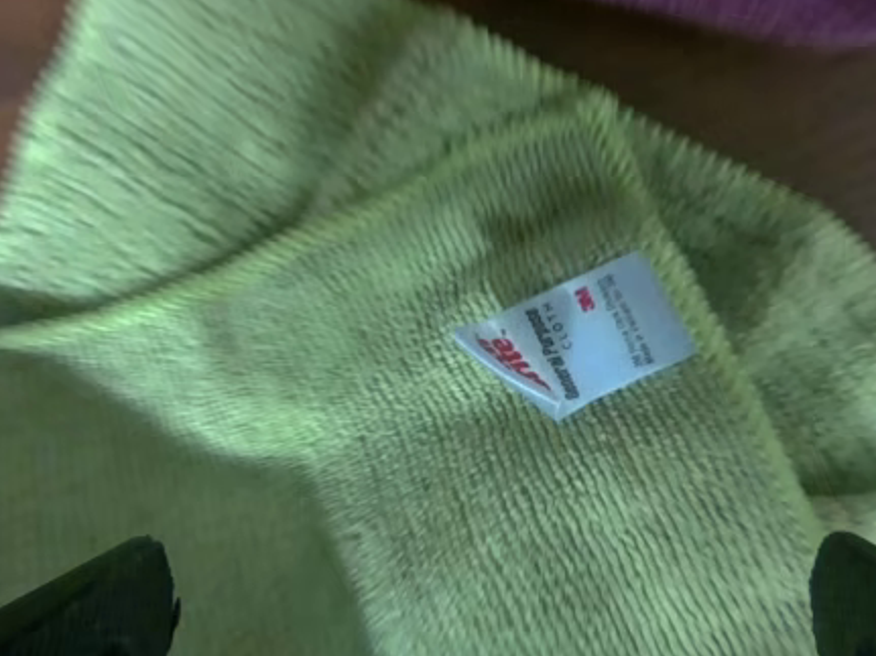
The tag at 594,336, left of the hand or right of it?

right

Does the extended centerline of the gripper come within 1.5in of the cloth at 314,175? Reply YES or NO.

NO

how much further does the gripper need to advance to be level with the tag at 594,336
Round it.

0.03m

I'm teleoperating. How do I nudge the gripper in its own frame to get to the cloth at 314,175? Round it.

left 0.03m, up 0.05m, forward 0.05m

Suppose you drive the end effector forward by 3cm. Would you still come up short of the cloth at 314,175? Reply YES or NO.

YES

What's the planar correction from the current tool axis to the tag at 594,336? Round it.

right 0.02m, up 0.03m

